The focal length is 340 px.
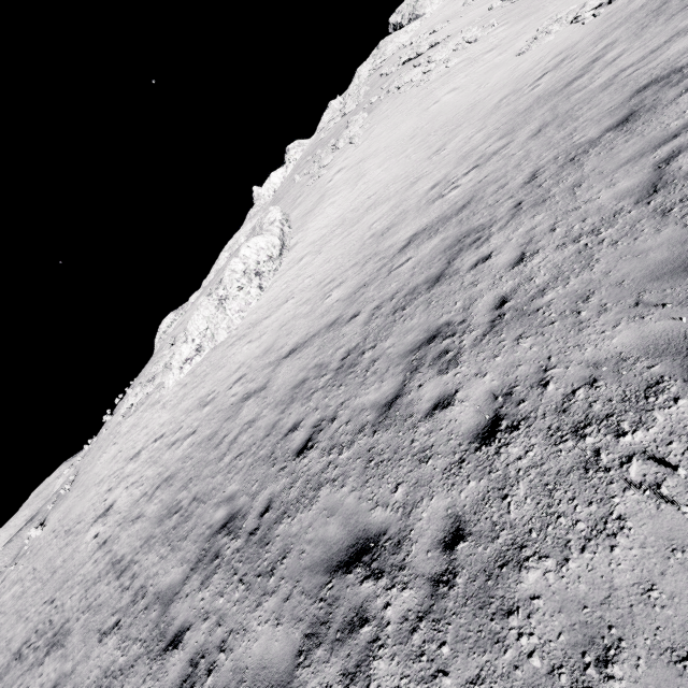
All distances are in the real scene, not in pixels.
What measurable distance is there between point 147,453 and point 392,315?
14377mm

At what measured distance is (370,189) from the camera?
20672 millimetres

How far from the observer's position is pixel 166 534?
30.0 ft

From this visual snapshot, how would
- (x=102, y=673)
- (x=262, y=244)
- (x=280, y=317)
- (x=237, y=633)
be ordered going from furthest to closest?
1. (x=262, y=244)
2. (x=280, y=317)
3. (x=102, y=673)
4. (x=237, y=633)

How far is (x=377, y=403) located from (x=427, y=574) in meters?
3.23

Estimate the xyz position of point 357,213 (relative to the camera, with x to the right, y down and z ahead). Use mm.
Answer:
(763, -7416, 19531)

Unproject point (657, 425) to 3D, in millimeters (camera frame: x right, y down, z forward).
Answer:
(2831, 733, 3107)

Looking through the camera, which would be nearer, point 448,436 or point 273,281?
point 448,436

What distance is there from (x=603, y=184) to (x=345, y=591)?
8466mm

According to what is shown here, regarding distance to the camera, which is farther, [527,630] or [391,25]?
[391,25]

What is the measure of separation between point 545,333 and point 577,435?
1810 millimetres

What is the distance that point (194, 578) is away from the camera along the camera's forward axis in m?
6.64

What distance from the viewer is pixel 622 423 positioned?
3.32 m

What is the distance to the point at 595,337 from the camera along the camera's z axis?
427 centimetres

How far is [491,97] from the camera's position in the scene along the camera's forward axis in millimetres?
18438

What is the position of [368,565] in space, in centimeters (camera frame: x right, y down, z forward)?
(29, 263, 408)

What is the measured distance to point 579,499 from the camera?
310 centimetres

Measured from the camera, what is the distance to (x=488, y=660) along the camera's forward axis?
2701mm

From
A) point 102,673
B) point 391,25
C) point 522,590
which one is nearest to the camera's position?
point 522,590

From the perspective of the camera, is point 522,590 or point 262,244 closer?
point 522,590

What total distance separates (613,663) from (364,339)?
7.28 meters

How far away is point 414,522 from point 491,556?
1009 millimetres

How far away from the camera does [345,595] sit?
4.01 m
